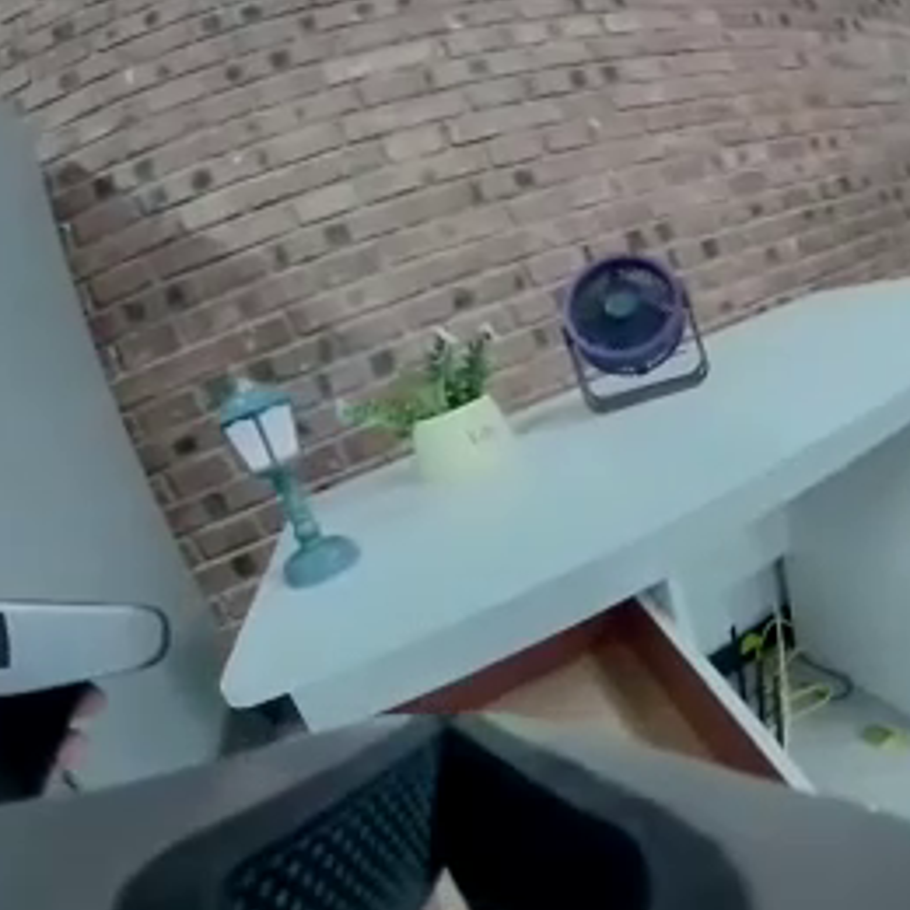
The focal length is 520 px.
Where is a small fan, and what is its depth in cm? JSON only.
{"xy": [628, 316], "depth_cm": 61.5}
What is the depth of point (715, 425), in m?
0.47
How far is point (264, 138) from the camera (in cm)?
78.8
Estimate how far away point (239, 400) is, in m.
0.42
